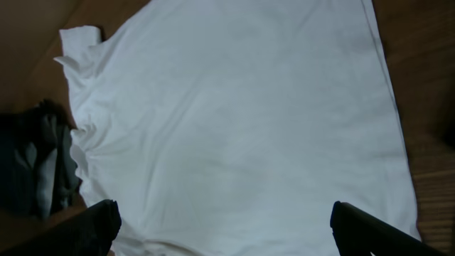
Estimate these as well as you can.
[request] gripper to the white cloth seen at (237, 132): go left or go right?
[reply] Right
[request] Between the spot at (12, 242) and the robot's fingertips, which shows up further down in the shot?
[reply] The spot at (12, 242)
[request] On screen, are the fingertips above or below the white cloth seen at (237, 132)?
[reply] Below
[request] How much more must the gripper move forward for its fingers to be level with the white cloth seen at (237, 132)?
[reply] 243 millimeters
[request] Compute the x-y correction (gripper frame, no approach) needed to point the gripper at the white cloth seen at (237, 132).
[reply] Right by 17 millimeters / down by 81 millimeters
